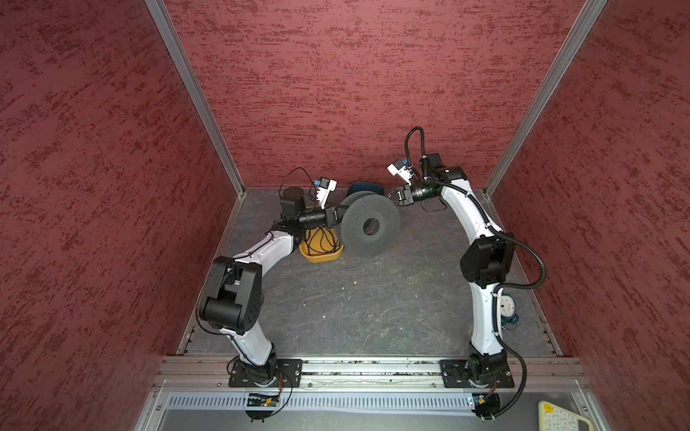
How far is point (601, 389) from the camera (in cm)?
70.8
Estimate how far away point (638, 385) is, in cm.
61.7
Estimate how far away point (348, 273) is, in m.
0.968
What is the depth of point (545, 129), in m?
0.914
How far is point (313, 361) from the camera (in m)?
0.796
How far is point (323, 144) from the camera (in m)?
1.078
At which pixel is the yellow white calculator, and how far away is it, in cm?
(551, 417), 67.9 cm
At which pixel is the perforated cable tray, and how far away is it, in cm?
(329, 401), 72.1 cm
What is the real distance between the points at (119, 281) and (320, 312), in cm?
54.3
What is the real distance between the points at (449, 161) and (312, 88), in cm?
64.7
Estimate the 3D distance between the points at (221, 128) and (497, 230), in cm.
103.2
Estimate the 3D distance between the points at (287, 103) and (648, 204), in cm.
104.4
